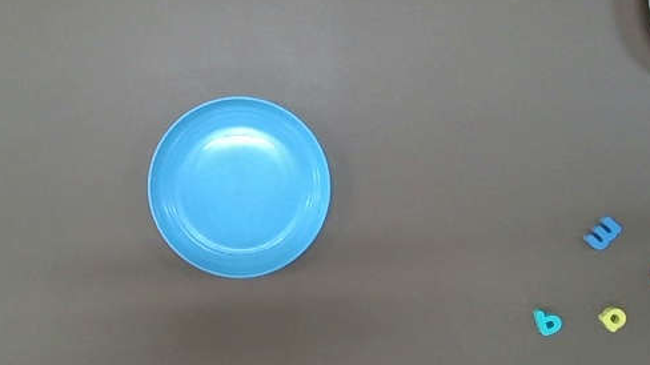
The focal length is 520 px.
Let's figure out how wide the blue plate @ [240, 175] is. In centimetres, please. about 19.6 centimetres
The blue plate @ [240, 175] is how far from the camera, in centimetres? about 57.5 centimetres
